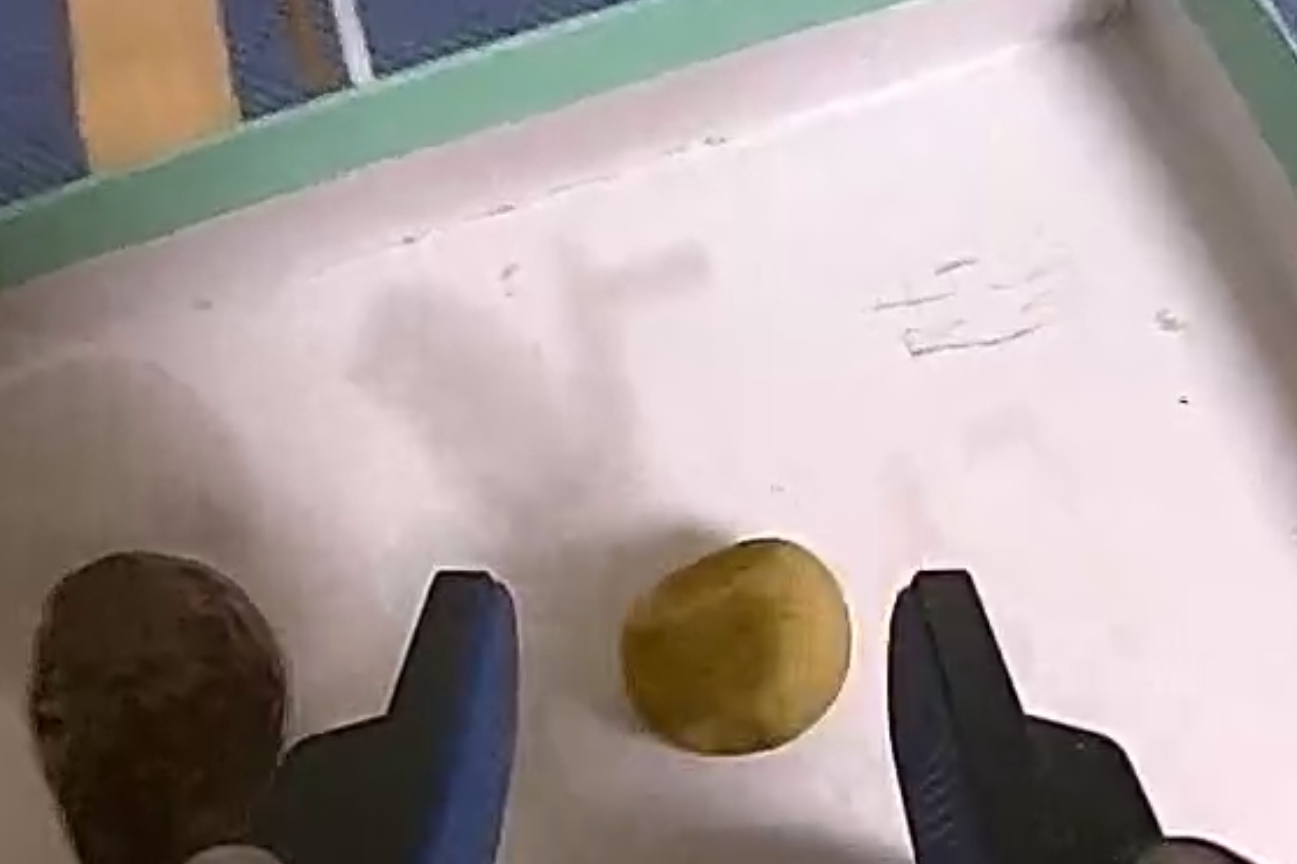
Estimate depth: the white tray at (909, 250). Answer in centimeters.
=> 19 centimeters
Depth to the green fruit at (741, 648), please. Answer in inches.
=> 6 inches
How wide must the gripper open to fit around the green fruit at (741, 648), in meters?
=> 0.03 meters
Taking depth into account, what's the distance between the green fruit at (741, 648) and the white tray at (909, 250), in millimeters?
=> 65 millimeters
